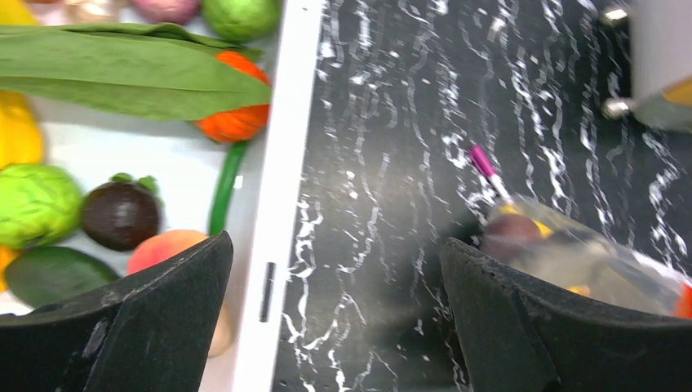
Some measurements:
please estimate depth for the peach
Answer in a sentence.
The depth is 28 cm.

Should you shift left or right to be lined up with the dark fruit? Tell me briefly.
Left, judging by the image.

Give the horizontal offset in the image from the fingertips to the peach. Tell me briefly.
Should be 14 cm to the left.

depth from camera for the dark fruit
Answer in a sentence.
The depth is 29 cm.

